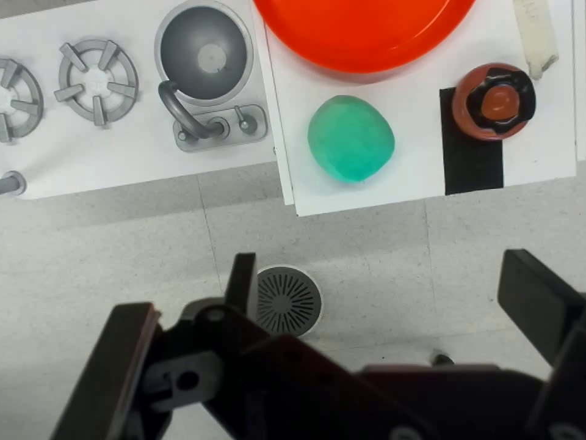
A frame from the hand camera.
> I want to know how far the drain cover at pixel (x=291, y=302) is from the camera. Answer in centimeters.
126.6 centimeters
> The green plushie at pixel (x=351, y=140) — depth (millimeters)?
326 millimeters
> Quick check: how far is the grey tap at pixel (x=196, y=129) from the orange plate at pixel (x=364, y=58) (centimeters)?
32.0 centimeters
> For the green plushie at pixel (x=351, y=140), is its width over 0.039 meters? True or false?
True
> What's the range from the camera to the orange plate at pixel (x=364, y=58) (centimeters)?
35.4 centimeters
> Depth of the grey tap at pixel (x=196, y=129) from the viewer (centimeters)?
61.1 centimeters
